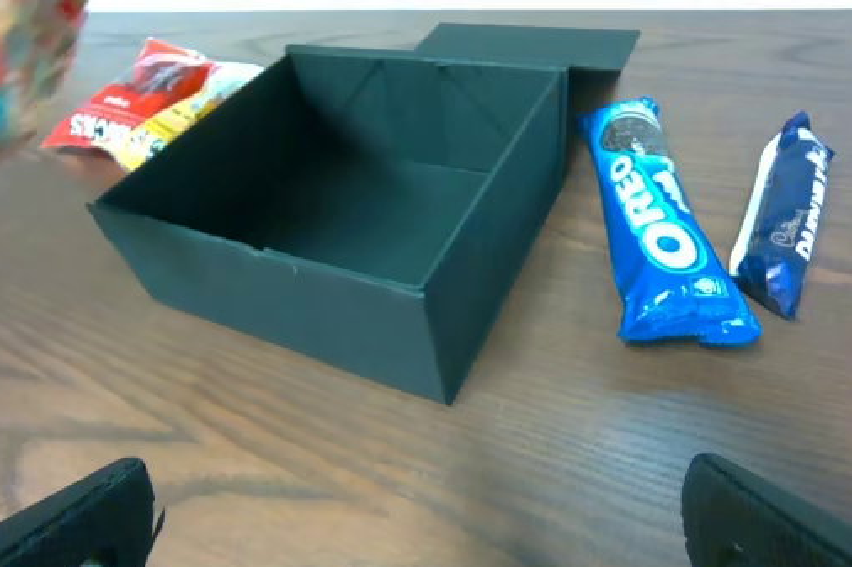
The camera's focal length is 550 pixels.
As seen from the wrist camera, should the Cadbury packet at (x=778, y=229) be pushed left or right so that it lines up with the gripper?
left

which way from the gripper is the blue Oreo packet at (x=686, y=303) in the image, left or right?
right

